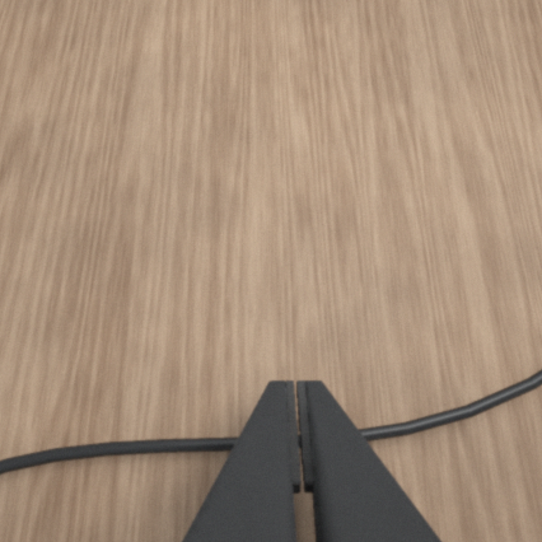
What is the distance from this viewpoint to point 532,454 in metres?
0.159

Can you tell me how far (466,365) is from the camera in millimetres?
167

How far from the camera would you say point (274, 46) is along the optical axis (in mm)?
209

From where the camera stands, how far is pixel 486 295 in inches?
6.92

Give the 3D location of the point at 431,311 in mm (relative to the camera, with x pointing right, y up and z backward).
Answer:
(52, -13, -173)

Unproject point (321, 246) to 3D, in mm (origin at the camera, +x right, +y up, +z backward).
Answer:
(17, 8, -178)

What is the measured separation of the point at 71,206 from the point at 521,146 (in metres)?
0.166

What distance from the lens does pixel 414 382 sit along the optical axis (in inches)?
6.45

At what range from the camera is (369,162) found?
0.192 meters

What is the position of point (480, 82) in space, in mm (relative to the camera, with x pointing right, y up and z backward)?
(84, 76, -210)

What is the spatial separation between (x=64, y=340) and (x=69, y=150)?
6.9 cm

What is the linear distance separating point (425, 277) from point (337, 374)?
0.045m

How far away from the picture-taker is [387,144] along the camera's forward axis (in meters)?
0.195

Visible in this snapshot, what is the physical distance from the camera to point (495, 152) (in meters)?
0.197

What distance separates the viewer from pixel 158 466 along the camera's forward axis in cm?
15.0
